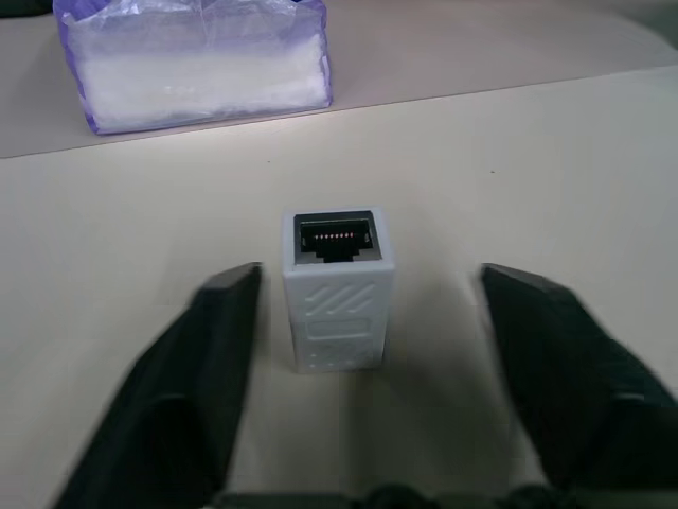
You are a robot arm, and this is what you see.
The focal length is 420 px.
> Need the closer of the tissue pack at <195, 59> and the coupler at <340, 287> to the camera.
the coupler
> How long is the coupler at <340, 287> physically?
3.5 centimeters
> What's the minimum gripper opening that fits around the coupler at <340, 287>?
2.1 centimeters
